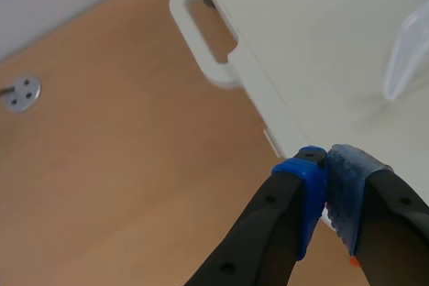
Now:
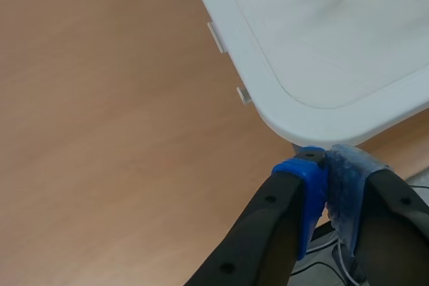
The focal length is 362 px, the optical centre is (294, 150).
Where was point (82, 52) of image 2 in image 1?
[133, 140]
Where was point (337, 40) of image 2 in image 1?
[387, 145]
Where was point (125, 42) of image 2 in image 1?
[171, 128]
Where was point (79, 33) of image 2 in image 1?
[129, 122]
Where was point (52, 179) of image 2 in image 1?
[108, 263]
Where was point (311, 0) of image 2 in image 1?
[359, 109]
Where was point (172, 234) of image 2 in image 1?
out of view
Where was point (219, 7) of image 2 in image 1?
[276, 120]
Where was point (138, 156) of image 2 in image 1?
[188, 237]
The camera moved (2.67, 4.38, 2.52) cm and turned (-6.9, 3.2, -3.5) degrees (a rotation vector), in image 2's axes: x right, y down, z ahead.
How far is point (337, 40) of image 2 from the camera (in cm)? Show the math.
Match in image 1: (387, 145)
Lens distortion: small
With the camera's turn undone = (387, 145) rotated by (6.9, -3.2, 3.5) degrees = (368, 107)
Shift in y = 107 − 40 = 67 px
Pixels from centre = 107 − 150 = -43 px
Depth = (focal length × move down − pixels from centre × move ahead) / shift = (362 × 4.38 − (-43) × 2.52) / 67 = (1585.56 − (-108.36)) / 67 = 1693.92 / 67 = 25.3 cm
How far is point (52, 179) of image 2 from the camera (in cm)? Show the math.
Match in image 1: (108, 263)
Lens distortion: small
With the camera's turn undone = (108, 263) rotated by (6.9, -3.2, 3.5) degrees = (82, 207)
Shift in x = 82 − 52 = 30 px
Pixels from centre = 82 − 294 = -212 px
Depth = (focal length × move right − pixels from centre × move ahead) / shift = (362 × 2.67 − (-212) × 2.52) / 30 = (966.54 − (-534.24)) / 30 = 1500.78 / 30 = 50.0 cm
